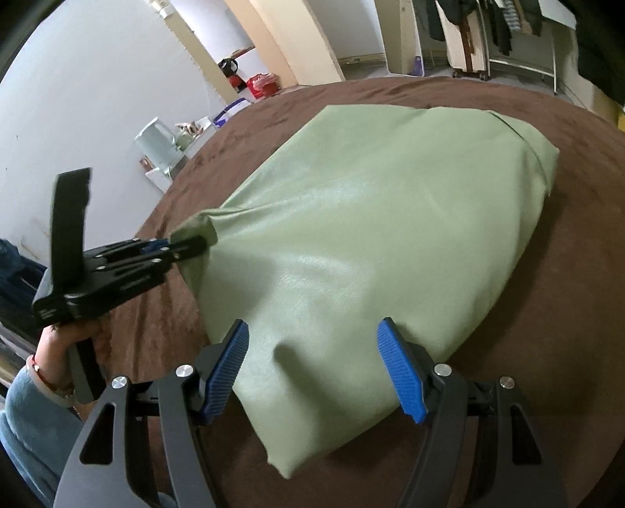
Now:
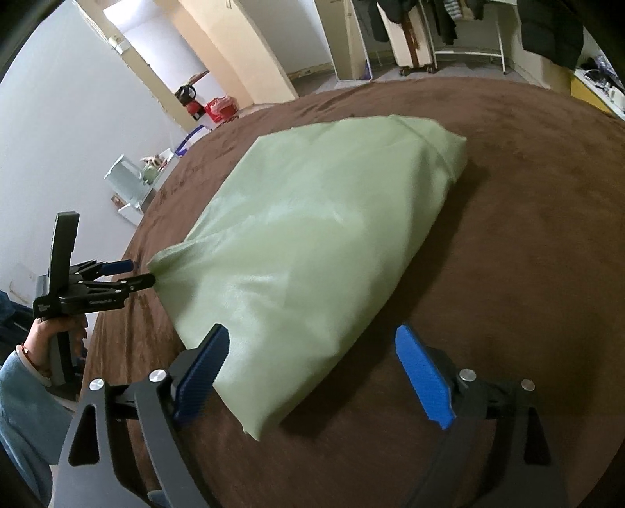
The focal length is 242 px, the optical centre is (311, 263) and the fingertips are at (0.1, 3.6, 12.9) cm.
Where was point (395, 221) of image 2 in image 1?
[503, 223]
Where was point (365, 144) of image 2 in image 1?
[461, 134]
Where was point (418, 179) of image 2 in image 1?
[521, 182]
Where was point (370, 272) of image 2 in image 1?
[475, 279]
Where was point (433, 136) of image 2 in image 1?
[532, 140]
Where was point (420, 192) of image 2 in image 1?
[524, 196]
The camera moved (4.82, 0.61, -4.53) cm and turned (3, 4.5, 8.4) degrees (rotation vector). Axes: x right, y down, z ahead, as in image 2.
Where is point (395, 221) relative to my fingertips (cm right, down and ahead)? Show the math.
Same point in image 1: (503, 223)
Lens distortion: too large to triangulate
Estimated depth: about 18.2 cm
Right of the camera: about 6.6 cm
Down from the camera: about -3.4 cm
Offset = (right, down, depth) - fingertips = (6.6, -3.4, 18.2) - (0.1, 3.6, 12.9) = (6.5, -7.0, 5.3) cm
Would closing now pinch that exact spot? no
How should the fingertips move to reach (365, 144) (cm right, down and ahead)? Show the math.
Same point in image 1: (461, 134)
Lens distortion: too large to triangulate
Estimated depth: about 21.7 cm
Right of the camera: about 5.4 cm
Down from the camera: about -11.9 cm
Offset = (right, down, depth) - fingertips = (5.4, -11.9, 21.7) - (0.1, 3.6, 12.9) = (5.3, -15.5, 8.8) cm
Would closing now pinch that exact spot? no
